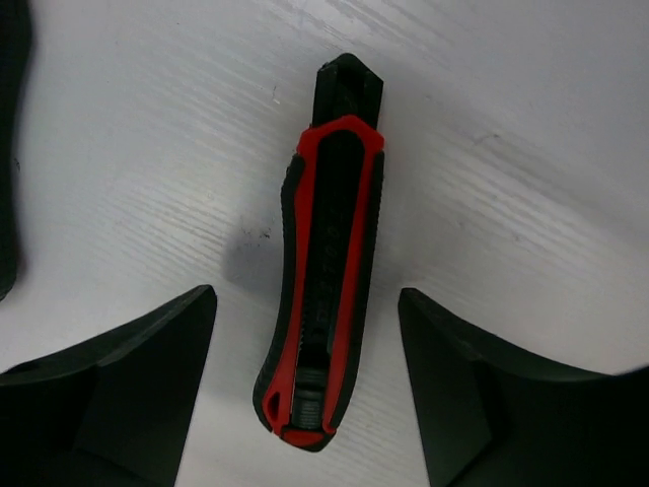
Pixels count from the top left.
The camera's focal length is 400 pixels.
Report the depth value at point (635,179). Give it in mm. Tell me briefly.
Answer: Roughly 132 millimeters.
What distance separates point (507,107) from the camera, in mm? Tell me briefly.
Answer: I'd estimate 126 millimeters.
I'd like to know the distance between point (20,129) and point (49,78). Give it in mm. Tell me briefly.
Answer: I'd say 22 millimeters.
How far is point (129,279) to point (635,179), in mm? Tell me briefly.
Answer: roughly 190 millimeters
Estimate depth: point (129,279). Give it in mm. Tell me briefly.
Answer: I'd say 162 millimeters.
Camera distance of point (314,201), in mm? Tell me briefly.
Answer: Around 127 millimeters.
